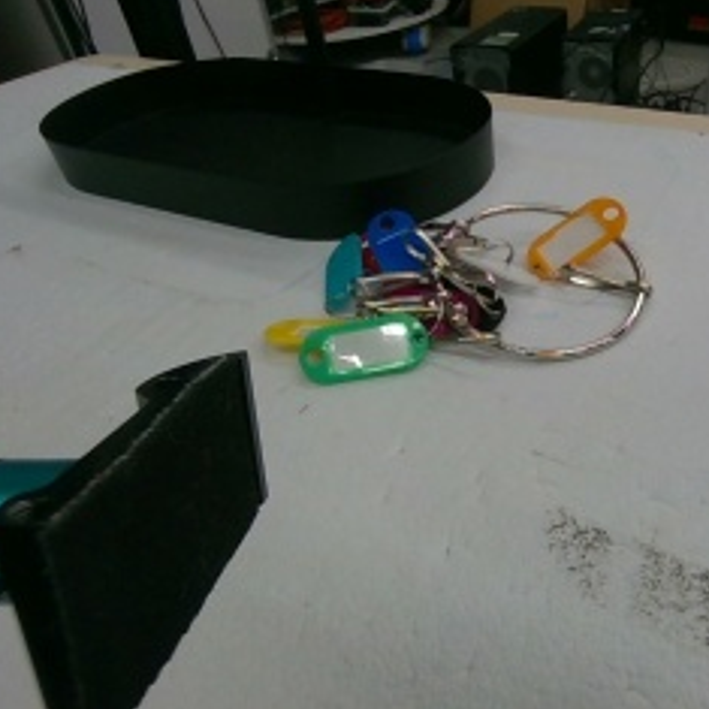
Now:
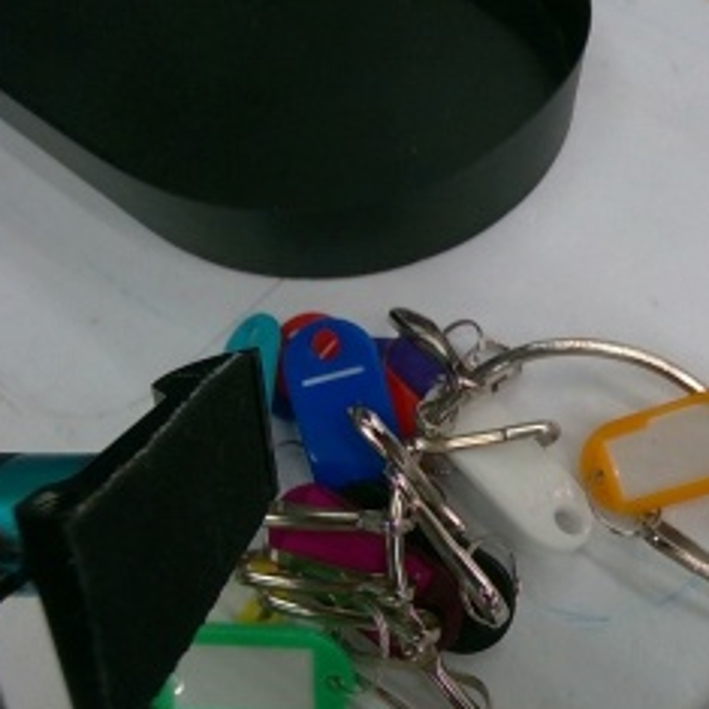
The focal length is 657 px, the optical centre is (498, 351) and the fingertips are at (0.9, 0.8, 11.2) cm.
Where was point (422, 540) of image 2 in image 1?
[451, 285]
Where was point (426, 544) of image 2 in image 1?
[453, 287]
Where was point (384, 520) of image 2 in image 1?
[430, 273]
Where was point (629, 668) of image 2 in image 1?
[571, 326]
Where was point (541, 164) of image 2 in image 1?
[483, 173]
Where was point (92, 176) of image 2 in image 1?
[234, 220]
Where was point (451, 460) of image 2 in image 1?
[458, 258]
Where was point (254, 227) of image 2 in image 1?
[329, 201]
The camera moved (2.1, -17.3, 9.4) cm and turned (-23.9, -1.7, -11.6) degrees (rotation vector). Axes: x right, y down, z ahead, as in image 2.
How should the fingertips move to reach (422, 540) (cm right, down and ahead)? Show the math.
In image 1: (451, 285)
Lens distortion: small
Corrected for the turn = (451, 285) rotated by (23.9, 1.7, 11.6) degrees = (512, -28)
Disparity in y = -28 − 540 = -568 px
Pixels from centre = -28 − 351 = -379 px
Depth = (focal length × move down − pixels from centre × move ahead) ÷ disparity = (657 × (-17.3) − (-379) × 9.4) ÷ (-568) = (-11366.1 − (-3562.6)) ÷ (-568) = -7803.5 ÷ (-568) = 13.7 cm
Right of the camera = (x − centre x) × depth ÷ focal length = (422 − 498) × 13.7 ÷ 657 = -1.6 cm
Down from the camera = (y − centre y) × depth ÷ focal length = (540 − 351) × 13.7 ÷ 657 = 3.9 cm
From the fingertips = (right, down, depth) − fingertips = (-1.6, 3.9, 13.7) − (0.9, 0.8, 11.2) = (-2.5, 3.1, 2.5) cm
Between the fingers? no
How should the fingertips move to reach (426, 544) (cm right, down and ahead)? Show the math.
In image 1: (453, 287)
Lens distortion: small
Corrected for the turn = (453, 287) rotated by (23.9, 1.7, 11.6) degrees = (514, -25)
Disparity in y = -25 − 544 = -569 px
Pixels from centre = -25 − 351 = -376 px
Depth = (focal length × move down − pixels from centre × move ahead) ÷ disparity = (657 × (-17.3) − (-376) × 9.4) ÷ (-569) = (-11366.1 − (-3534.4)) ÷ (-569) = -7831.7 ÷ (-569) = 13.8 cm
Right of the camera = (x − centre x) × depth ÷ focal length = (426 − 498) × 13.8 ÷ 657 = -1.5 cm
Down from the camera = (y − centre y) × depth ÷ focal length = (544 − 351) × 13.8 ÷ 657 = 4.1 cm
From the fingertips = (right, down, depth) − fingertips = (-1.5, 4.1, 13.8) − (0.9, 0.8, 11.2) = (-2.4, 3.3, 2.6) cm
Between the fingers? no
